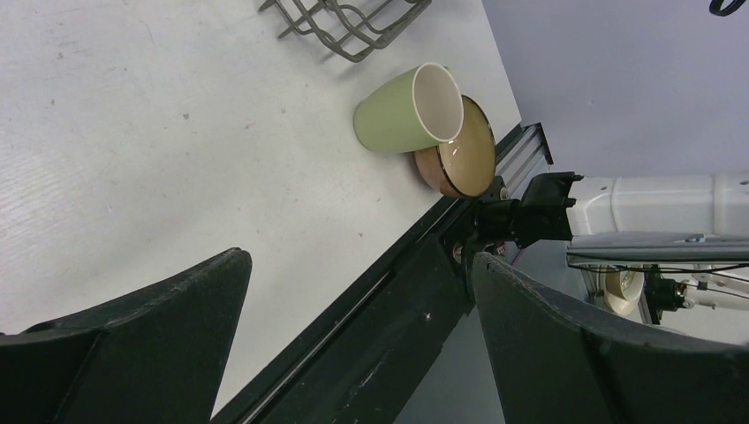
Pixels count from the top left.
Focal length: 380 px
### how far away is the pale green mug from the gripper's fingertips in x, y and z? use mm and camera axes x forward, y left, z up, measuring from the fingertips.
(216, -40, 115)

